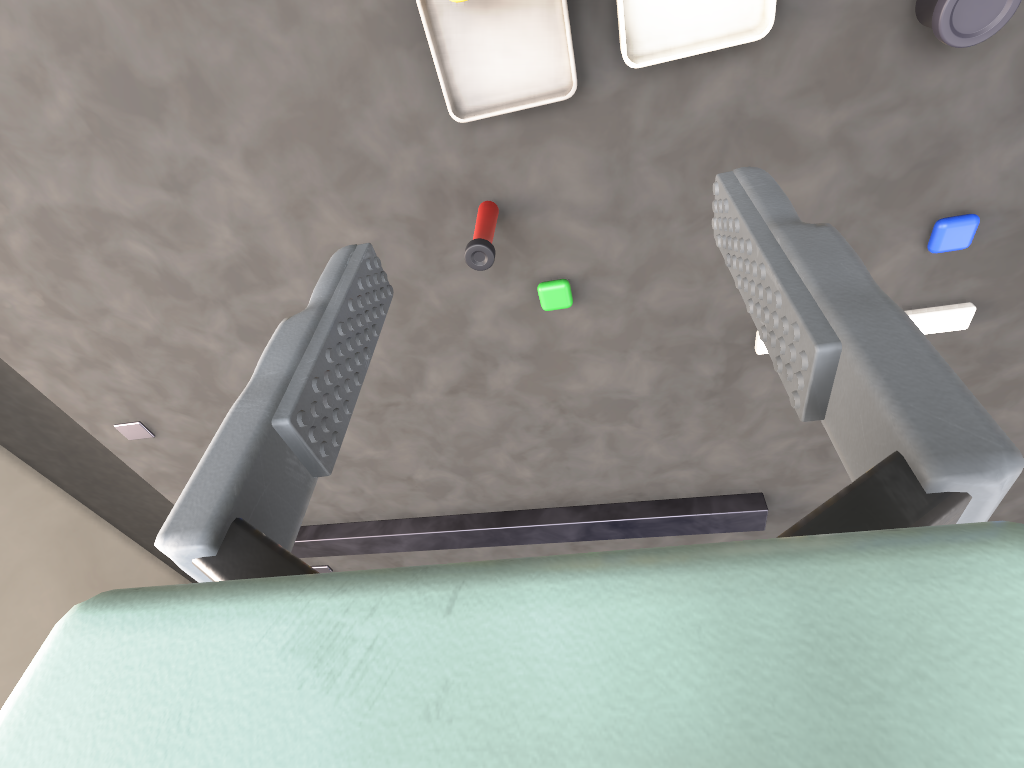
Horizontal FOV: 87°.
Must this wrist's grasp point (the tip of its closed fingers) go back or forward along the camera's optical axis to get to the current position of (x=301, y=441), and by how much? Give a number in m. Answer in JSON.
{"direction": "back", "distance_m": 0.038}

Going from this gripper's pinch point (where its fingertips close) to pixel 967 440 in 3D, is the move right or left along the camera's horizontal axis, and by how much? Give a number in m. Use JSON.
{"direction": "right", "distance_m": 0.043}

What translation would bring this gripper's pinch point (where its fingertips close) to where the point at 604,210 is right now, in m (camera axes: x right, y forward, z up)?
(0.069, 0.306, 0.106)

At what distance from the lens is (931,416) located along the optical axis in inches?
2.42

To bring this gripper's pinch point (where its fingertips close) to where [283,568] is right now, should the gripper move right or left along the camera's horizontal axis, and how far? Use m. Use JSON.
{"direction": "left", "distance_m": 0.036}

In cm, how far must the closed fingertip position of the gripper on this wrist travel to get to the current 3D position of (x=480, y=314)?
39.2

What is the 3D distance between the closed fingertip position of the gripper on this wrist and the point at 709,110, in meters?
0.324

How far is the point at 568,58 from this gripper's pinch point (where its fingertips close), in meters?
0.290

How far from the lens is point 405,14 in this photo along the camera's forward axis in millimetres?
350

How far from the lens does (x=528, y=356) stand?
21.77 inches

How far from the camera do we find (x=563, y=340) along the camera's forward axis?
1.756 ft

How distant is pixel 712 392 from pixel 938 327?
0.202 m

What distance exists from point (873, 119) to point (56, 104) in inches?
23.61

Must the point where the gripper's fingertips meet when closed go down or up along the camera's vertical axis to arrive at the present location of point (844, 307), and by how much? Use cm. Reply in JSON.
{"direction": "down", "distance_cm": 2.4}

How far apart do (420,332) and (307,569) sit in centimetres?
48.1

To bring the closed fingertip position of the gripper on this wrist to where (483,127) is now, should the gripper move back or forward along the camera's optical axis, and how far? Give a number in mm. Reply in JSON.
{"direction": "forward", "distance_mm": 267}

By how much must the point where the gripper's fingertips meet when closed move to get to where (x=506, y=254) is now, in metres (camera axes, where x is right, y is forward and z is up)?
(-0.011, 0.341, 0.079)

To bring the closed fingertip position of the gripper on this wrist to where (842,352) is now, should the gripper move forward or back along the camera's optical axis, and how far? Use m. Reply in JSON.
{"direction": "back", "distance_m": 0.056}

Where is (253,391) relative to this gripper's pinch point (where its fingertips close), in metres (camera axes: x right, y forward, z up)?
(-0.053, -0.034, -0.037)

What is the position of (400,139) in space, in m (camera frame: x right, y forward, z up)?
(-0.085, 0.407, 0.186)
